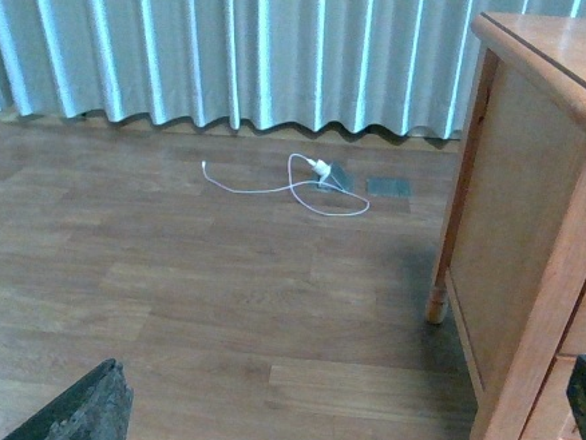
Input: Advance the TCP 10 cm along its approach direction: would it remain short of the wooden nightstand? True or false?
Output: True.
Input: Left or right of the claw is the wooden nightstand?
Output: Right.
